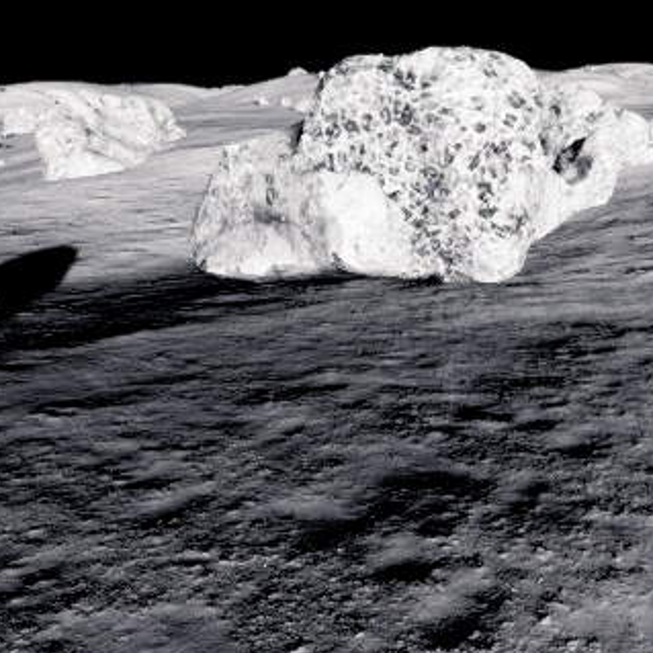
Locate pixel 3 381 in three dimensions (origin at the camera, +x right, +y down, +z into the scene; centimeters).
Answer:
(-668, 105, 1511)

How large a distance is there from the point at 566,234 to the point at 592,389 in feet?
52.6

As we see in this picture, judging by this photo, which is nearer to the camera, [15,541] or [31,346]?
[15,541]

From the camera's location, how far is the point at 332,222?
19796 mm

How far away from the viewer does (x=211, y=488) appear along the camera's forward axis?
374 inches

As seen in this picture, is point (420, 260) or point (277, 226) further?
point (277, 226)

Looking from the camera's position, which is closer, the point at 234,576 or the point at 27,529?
the point at 234,576

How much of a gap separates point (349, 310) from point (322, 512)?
10.7m

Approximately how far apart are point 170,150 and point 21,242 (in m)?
27.4

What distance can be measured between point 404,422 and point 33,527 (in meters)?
5.34

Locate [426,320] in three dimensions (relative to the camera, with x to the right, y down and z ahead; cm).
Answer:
(268, -21, 1697)

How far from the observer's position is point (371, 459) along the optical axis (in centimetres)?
985

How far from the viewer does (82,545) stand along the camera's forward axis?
846 centimetres

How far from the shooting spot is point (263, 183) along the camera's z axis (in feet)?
75.7

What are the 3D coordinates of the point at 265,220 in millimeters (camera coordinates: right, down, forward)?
(-2049, -3827, 23214)

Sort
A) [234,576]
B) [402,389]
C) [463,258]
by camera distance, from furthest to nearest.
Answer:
[463,258] > [402,389] > [234,576]

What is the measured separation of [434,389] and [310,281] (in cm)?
1252

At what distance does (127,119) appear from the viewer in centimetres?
6912

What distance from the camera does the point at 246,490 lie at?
9344mm

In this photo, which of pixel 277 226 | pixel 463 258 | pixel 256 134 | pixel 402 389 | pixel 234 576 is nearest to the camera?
pixel 234 576

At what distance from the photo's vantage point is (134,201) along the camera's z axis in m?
49.5

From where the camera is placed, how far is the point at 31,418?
41.7 ft

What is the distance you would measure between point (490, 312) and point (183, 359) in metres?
7.76
